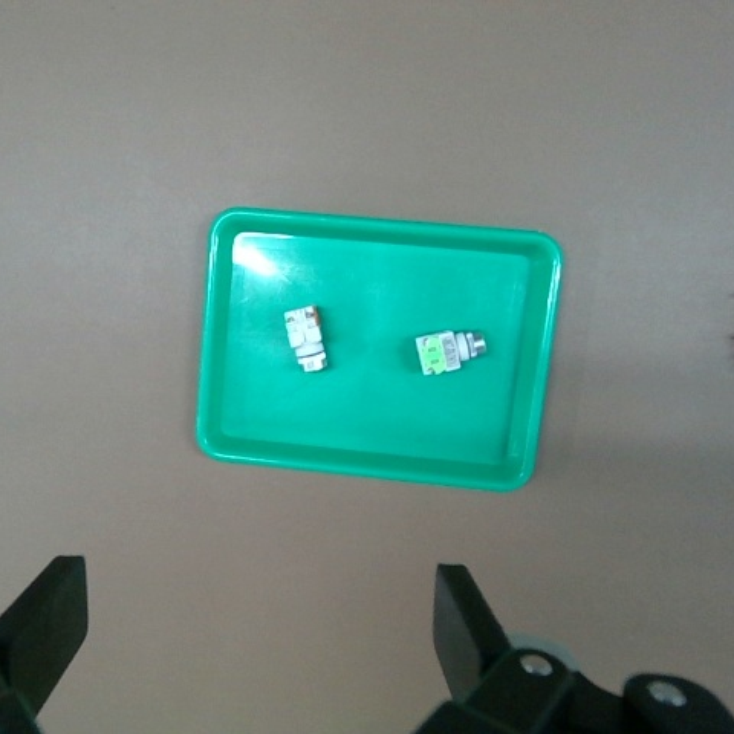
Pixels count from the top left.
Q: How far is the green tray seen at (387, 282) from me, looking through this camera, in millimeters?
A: about 591 millimeters
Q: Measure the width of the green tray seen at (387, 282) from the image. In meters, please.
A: about 0.335 meters
